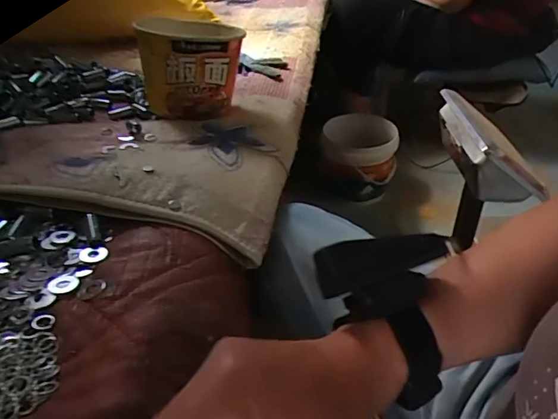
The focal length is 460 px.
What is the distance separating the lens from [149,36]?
1.829 ft

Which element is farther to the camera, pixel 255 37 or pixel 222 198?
pixel 255 37

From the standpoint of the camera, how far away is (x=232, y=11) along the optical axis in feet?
3.84

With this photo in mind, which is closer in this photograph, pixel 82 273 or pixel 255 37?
pixel 82 273

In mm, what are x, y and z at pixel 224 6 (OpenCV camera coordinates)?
(-138, -516, 1175)

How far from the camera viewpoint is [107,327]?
1.090 ft

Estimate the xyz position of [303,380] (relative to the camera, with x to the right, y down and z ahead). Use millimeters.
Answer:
(12, 82, 221)

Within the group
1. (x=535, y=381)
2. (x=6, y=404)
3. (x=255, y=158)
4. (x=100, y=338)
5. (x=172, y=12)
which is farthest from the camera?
(x=172, y=12)

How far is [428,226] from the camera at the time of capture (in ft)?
4.09

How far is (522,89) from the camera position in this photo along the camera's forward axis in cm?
133.9

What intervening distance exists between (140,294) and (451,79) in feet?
3.98

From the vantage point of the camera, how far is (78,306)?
0.35 meters

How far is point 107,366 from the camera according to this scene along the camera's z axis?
30.4cm

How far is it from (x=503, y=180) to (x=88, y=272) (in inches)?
24.46

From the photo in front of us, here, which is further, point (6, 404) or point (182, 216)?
point (182, 216)

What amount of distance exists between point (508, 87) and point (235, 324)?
1275 mm

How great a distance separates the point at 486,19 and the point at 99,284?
4.130 feet

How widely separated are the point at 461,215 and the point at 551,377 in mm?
757

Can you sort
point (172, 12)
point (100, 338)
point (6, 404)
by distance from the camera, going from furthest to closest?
point (172, 12) > point (100, 338) > point (6, 404)

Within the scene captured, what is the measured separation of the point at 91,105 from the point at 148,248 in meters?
0.38

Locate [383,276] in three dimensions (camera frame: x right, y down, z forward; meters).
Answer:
(0.055, 0.035, 0.244)

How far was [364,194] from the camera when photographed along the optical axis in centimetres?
126.7

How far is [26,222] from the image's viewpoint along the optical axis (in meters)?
0.44
